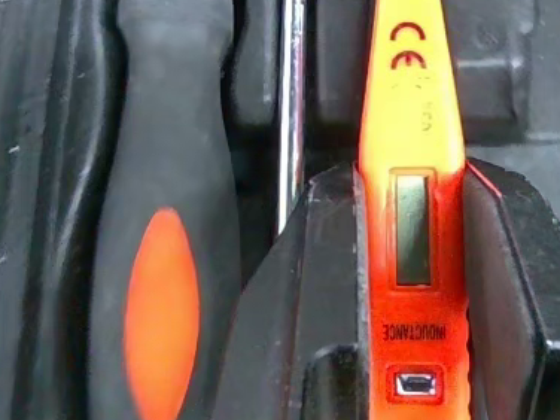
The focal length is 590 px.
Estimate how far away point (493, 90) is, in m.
0.11
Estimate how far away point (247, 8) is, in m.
0.11
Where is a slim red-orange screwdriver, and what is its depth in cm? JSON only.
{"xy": [399, 88], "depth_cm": 9.4}
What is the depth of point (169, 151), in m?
0.10
